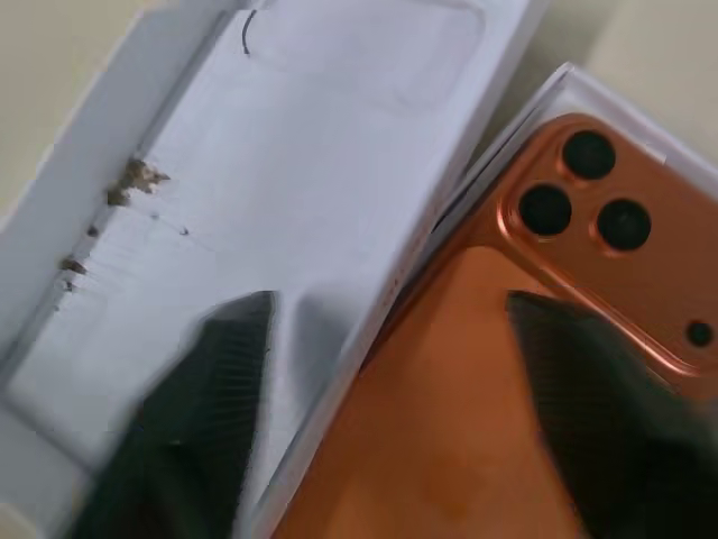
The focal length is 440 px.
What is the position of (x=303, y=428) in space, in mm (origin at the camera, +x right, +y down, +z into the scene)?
(-10, 33, 92)

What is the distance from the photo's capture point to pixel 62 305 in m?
0.123

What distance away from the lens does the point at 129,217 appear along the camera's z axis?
12.6cm

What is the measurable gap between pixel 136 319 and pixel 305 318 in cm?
4.7

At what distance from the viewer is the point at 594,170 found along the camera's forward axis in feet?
0.393

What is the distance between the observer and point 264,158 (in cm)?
12.1

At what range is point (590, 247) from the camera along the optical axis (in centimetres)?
11.8

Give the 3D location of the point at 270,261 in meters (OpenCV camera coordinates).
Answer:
(-0.021, -0.002, 0.115)

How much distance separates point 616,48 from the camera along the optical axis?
13.9 centimetres

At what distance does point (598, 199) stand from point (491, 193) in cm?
2.9

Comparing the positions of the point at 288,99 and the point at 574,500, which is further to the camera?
the point at 288,99

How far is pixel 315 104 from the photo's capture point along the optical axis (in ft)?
0.405

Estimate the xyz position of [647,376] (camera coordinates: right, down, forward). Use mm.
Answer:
(43, 16, 64)

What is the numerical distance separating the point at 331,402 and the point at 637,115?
0.129 meters

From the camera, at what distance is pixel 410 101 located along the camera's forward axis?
120 mm

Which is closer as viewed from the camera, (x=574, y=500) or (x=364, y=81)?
(x=574, y=500)

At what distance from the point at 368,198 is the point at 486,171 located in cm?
4.1

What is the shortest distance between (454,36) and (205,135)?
0.075 m

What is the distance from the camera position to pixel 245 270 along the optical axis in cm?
11.5

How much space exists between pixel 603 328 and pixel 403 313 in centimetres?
4.7

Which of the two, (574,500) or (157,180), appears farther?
(157,180)
